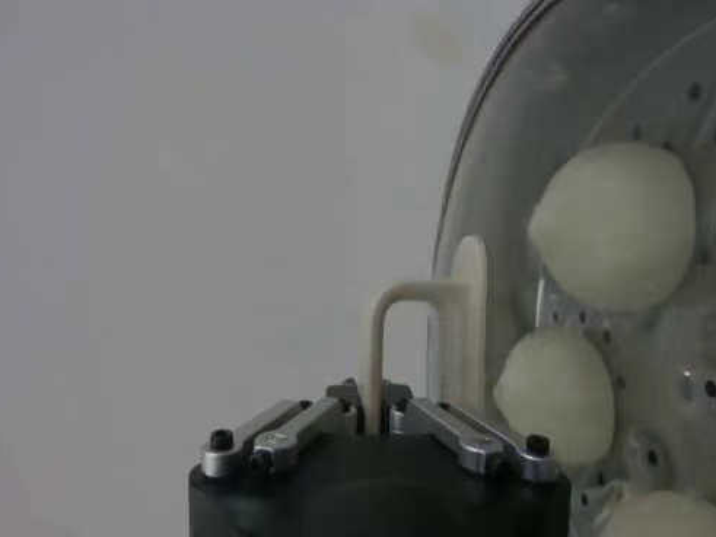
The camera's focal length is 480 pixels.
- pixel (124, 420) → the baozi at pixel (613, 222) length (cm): 46.9
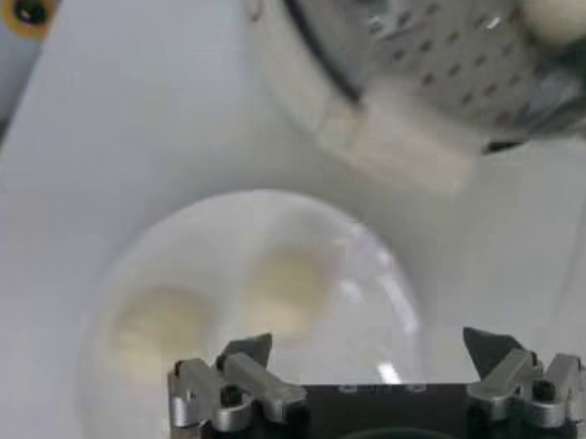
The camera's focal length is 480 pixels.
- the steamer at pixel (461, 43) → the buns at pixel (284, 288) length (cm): 26.0
